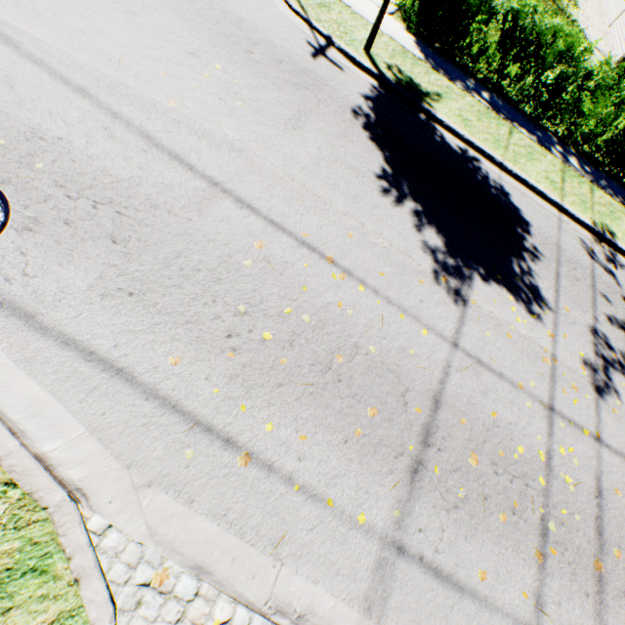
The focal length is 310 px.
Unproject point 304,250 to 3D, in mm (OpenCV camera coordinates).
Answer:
(-118, -881, 4441)

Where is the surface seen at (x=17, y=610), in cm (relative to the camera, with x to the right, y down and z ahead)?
(-205, 207, 217)

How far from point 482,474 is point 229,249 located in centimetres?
426

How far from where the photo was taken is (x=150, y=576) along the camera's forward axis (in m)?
2.52

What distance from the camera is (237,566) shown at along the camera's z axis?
272 cm

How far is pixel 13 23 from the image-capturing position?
4426mm

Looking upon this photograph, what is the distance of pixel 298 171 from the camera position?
5.09 m

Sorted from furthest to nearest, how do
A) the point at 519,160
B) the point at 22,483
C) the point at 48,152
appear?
1. the point at 519,160
2. the point at 48,152
3. the point at 22,483

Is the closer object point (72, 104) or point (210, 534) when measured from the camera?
point (210, 534)

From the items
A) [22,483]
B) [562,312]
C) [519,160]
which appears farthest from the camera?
[519,160]

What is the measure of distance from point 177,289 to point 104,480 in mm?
1952

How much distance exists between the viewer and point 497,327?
5.08m

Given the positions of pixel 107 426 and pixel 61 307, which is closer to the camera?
pixel 107 426

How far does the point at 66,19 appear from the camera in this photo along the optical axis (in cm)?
481

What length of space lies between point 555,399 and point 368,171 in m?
4.86

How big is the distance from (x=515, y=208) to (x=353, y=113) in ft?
13.4

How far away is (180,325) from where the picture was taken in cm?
343

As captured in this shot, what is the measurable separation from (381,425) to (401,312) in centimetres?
165

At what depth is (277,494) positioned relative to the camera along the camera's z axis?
120 inches

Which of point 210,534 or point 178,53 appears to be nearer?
point 210,534

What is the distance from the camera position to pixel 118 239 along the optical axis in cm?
364

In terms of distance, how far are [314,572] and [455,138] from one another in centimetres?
859

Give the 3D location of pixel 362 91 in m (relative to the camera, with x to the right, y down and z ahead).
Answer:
(1.11, -4.86, 6.87)
